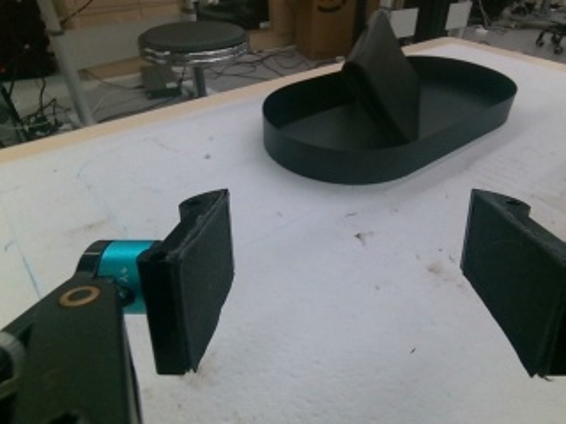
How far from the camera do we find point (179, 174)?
31.0cm

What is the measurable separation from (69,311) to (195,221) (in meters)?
0.031

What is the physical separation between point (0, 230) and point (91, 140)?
0.127 metres

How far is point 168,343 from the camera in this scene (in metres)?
0.076

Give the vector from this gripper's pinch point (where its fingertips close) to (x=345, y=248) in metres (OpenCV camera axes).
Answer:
(0.020, 0.017, 0.128)

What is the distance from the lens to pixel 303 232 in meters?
0.251

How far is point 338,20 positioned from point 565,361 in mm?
2604

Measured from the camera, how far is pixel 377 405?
0.161 metres

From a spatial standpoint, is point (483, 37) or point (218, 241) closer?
point (218, 241)

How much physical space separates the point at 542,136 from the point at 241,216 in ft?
1.000

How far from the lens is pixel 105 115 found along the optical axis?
1865 millimetres

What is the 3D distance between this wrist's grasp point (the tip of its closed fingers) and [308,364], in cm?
9.3

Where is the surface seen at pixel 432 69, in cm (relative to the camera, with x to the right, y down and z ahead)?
(18.6, -17.8, 46.2)

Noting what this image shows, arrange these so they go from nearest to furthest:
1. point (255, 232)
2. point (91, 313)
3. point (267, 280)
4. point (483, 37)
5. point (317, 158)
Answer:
point (91, 313) < point (267, 280) < point (255, 232) < point (317, 158) < point (483, 37)

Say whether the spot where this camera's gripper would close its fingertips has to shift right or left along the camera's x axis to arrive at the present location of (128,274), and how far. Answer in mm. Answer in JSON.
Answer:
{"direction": "left", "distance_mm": 51}

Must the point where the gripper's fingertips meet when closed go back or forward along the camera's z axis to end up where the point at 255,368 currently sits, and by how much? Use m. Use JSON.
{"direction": "forward", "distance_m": 0.066}

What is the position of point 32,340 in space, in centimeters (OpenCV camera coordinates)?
(-3.7, 1.9, 5.9)

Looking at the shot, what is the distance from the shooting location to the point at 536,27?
3204mm

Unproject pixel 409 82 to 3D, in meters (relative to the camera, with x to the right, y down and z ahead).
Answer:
(0.133, -0.136, 0.391)

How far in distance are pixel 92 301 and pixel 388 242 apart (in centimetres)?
20.0

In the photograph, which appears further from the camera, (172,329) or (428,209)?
(428,209)

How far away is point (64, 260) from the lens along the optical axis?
237 millimetres

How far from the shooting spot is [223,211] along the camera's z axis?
101mm

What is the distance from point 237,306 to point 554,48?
11.995 ft

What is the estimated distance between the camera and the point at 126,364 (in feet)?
0.178

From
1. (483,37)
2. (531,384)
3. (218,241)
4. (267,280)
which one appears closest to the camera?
(218,241)

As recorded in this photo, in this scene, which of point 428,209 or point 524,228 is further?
point 428,209
